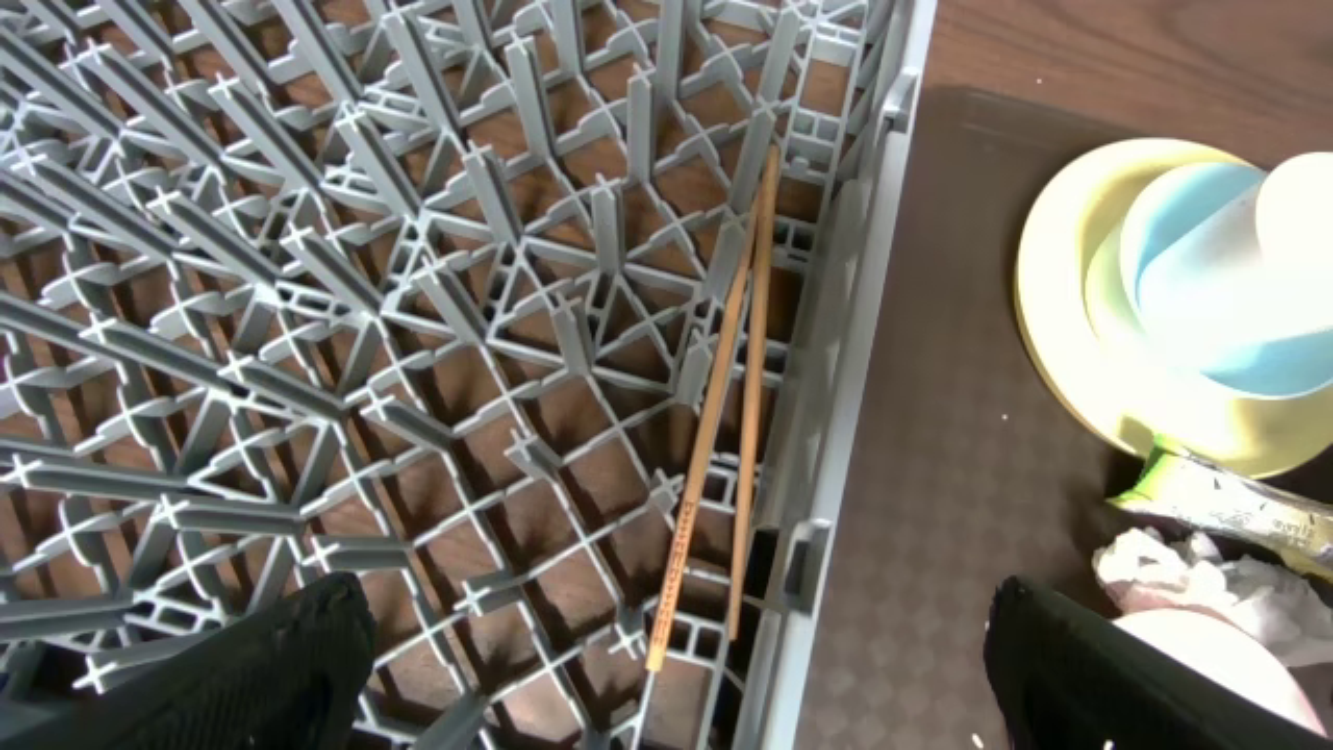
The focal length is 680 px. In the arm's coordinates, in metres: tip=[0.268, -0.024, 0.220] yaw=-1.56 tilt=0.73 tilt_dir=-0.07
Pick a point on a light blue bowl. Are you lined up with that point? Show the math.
Light blue bowl: pixel (1175, 211)
Where the gripper would land if lowered straight down: (631, 579)
Error right in the image ≈ 0.259 m
Error up in the image ≈ 0.173 m
Image right, in the arm's axes = (cos(yaw), sin(yaw)) = (cos(-1.56), sin(-1.56)) = (0.011, -1.000)
Image up, in the arm's axes = (-sin(yaw), cos(yaw)) = (1.000, 0.011)
Move = error right · image right + error up · image up = 0.259 · (0.011, -1.000) + 0.173 · (1.000, 0.011) = (0.176, -0.257) m
Target = tip + move = (0.268, -0.024) + (0.176, -0.257) = (0.444, -0.281) m
Distance to move = √(0.176² + (-0.257)²) = 0.311 m
Lined up (within 0.02 m)? 0.311 ≥ 0.02, so no
